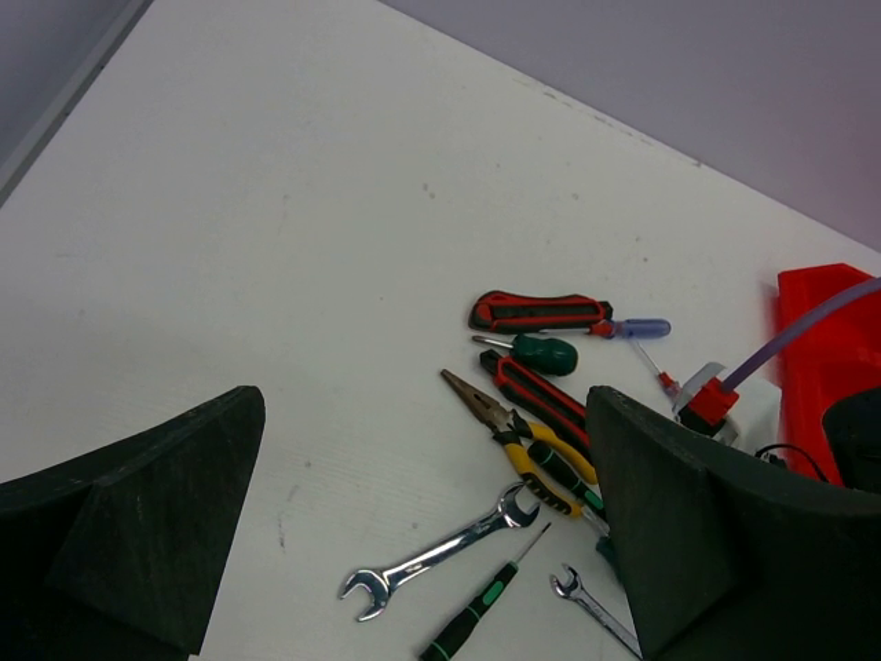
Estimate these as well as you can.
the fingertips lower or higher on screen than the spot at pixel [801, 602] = Higher.
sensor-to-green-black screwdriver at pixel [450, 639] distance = 36.9 cm.
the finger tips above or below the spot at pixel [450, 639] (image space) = Above.
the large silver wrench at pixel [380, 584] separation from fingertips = 27.6 cm.
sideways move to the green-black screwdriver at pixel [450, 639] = 1.1 cm to the right.
